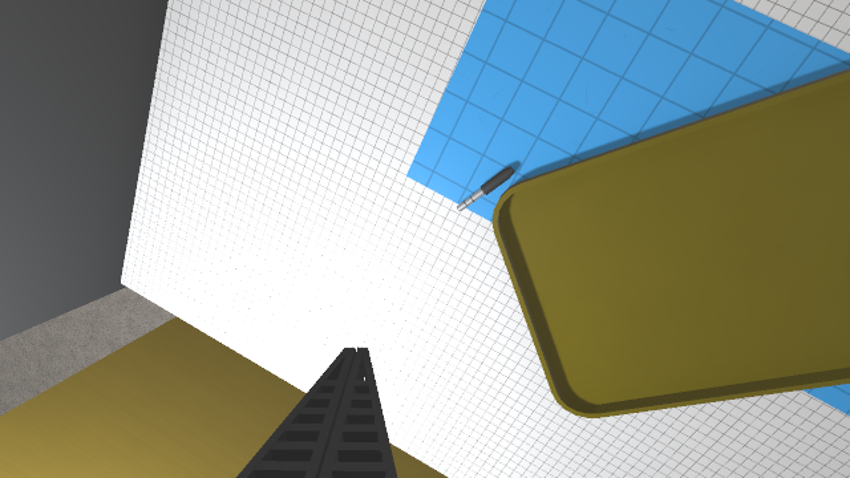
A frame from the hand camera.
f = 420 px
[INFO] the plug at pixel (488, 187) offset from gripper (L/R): right 7.2cm
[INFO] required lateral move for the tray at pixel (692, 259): right
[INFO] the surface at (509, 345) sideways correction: right 10.2cm
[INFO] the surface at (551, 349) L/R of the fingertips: right
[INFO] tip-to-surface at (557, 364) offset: right 14.7cm / down 19.6cm / forward 24.4cm
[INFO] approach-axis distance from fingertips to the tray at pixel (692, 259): 23.0cm
